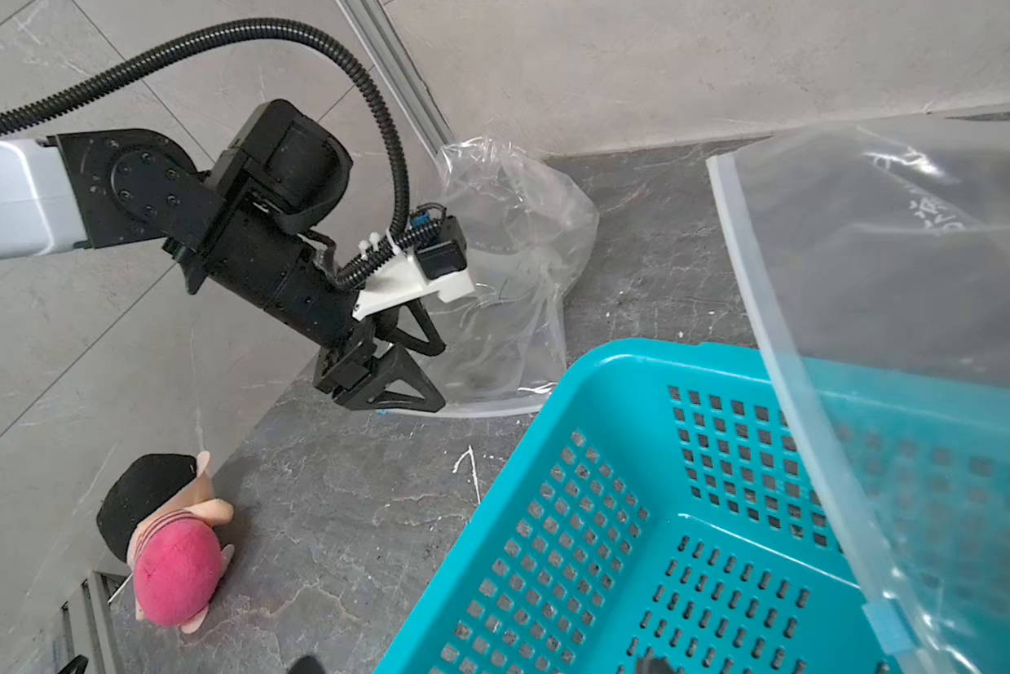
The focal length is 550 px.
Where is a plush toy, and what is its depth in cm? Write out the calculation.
Location: (159, 512)
Edges: (140, 458), (205, 615)
Size in pixels = sqrt((205 - 140)**2 + (615 - 458)**2) = 170 px
Real size ~ 17.2 cm
Depth = focal length * real size / size in pixels = 550 * 17.2 / 170 = 55.6 cm
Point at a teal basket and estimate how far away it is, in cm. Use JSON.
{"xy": [610, 559], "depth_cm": 30.5}
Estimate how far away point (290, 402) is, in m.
0.68
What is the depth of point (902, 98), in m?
0.44
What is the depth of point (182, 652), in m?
0.49
